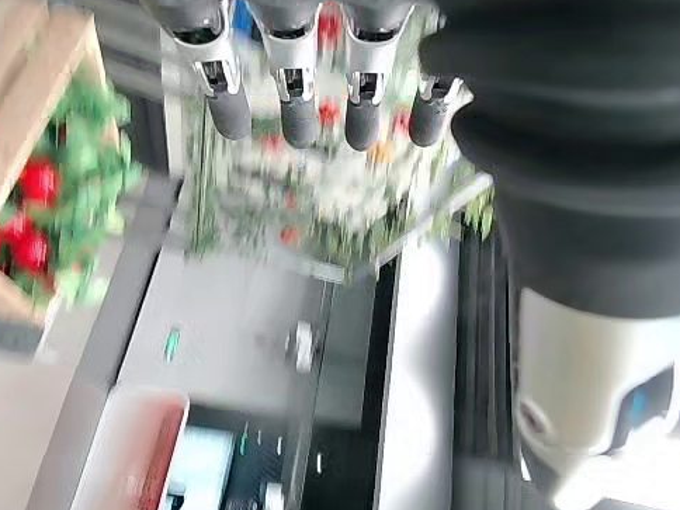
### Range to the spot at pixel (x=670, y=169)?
around 5.7 centimetres

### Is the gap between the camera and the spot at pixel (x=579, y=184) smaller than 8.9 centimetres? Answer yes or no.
yes

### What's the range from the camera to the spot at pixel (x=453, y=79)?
around 7.1 centimetres

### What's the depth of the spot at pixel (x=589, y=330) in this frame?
around 8.3 centimetres

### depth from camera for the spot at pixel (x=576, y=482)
around 12.1 centimetres

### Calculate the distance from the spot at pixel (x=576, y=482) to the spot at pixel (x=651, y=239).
around 8.8 centimetres

